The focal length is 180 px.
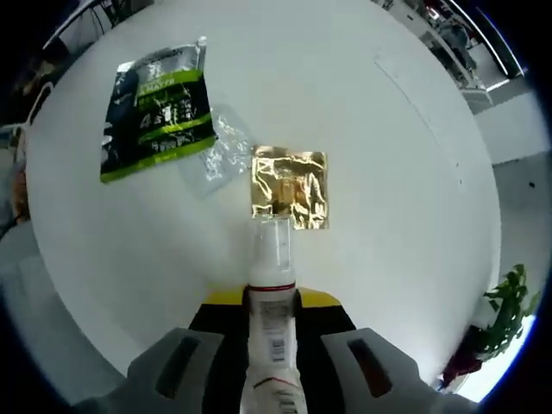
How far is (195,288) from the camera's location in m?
0.128

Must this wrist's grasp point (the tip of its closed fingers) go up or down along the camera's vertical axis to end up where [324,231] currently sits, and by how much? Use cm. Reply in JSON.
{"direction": "up", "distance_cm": 3.6}

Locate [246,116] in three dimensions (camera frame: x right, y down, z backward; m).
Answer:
(-0.023, -0.079, -0.142)

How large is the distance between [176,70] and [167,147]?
0.092 metres

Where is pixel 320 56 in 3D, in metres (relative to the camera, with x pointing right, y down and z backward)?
(0.059, -0.186, -0.162)

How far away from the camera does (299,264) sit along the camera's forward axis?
0.143 m

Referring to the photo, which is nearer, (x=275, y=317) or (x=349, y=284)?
(x=275, y=317)

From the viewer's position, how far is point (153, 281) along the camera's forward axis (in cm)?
12.2

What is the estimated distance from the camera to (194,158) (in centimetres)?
13.3

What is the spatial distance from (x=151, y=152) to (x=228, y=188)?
0.249 ft

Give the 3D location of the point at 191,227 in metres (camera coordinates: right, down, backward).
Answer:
(-0.062, 0.015, -0.131)

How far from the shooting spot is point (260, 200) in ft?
0.460

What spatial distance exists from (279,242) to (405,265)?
0.173 meters

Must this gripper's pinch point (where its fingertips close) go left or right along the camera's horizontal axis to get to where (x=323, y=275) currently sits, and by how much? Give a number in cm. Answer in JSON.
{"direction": "right", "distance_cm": 3.2}

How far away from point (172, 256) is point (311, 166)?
13.7cm

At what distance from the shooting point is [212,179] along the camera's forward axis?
135 millimetres

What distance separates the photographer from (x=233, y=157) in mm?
139

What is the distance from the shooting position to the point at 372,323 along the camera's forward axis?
0.502 ft

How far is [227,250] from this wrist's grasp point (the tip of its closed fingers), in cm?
5.2

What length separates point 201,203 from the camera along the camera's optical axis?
0.436 ft

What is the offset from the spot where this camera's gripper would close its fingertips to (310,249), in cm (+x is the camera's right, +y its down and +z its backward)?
(1.9, -2.1, -1.8)

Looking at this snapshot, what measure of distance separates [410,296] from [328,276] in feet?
0.469

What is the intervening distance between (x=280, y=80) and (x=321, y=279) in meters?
0.191

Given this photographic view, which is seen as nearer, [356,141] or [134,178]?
[134,178]

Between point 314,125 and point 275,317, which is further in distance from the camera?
point 314,125
